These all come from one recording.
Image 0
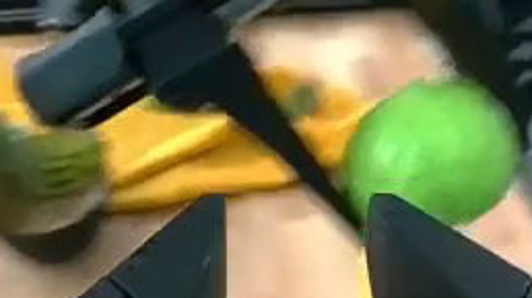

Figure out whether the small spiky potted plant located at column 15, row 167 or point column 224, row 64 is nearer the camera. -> Should be point column 224, row 64.
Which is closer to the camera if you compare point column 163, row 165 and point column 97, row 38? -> Point column 97, row 38 is closest.
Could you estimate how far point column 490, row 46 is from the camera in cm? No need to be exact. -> It's 20 centimetres away.
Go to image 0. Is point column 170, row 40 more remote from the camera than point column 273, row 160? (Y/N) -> N
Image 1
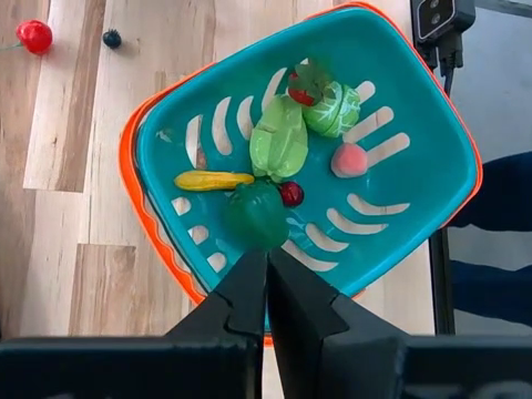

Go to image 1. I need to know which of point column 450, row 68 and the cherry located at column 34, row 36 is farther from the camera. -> Point column 450, row 68 sits farther back.
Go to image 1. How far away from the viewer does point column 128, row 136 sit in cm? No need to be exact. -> The camera is 20 centimetres from point column 128, row 136.
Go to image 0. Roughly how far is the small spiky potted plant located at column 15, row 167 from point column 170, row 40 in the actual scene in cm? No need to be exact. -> Approximately 32 centimetres.
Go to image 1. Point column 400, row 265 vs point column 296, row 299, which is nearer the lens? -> Point column 296, row 299.
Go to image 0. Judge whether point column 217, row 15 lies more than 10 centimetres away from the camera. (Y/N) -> Y
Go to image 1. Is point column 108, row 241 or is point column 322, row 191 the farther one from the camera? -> Point column 322, row 191 is deeper.
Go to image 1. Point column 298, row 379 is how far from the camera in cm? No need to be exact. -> Point column 298, row 379 sits about 7 centimetres away.
